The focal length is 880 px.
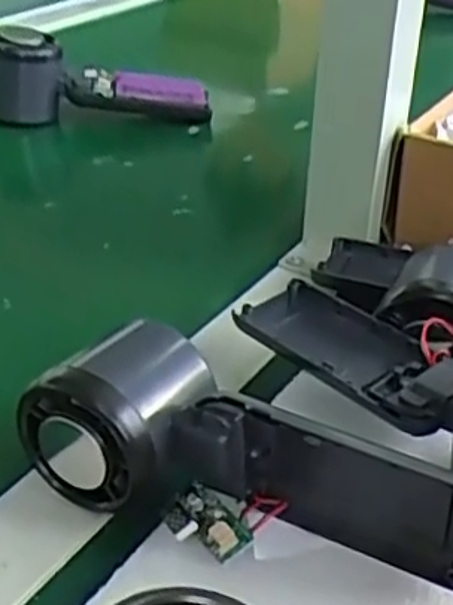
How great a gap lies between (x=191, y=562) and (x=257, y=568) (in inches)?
0.87

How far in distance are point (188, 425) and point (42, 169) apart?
1.402 ft

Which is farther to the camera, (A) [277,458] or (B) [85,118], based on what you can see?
(B) [85,118]

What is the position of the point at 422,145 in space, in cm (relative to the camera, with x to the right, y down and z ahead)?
(10.2, -8.2, 46.2)

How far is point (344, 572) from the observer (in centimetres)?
29.0

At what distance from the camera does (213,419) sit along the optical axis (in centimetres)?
30.1

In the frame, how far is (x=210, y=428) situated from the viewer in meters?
0.303

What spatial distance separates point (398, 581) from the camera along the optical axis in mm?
285

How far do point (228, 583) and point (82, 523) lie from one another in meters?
0.066

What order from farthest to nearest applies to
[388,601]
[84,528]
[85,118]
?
[85,118] → [84,528] → [388,601]

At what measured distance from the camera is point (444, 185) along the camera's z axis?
0.466 metres

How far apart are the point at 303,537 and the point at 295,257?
0.220 meters

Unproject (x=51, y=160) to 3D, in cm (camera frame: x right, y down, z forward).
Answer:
(-13.0, -10.5, 68.6)

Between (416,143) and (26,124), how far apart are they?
0.316m

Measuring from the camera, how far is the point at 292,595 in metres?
0.283

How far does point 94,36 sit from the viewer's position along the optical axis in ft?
5.058

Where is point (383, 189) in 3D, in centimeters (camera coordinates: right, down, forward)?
(8.6, -6.1, 48.3)

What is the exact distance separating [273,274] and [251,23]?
96.1 cm

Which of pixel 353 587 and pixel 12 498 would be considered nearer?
pixel 353 587

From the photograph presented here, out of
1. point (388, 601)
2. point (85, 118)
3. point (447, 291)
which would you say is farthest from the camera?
point (85, 118)

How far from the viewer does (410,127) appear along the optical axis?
1.568 feet

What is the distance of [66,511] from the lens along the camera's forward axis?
0.326 meters

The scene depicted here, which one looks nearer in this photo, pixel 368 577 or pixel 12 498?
pixel 368 577
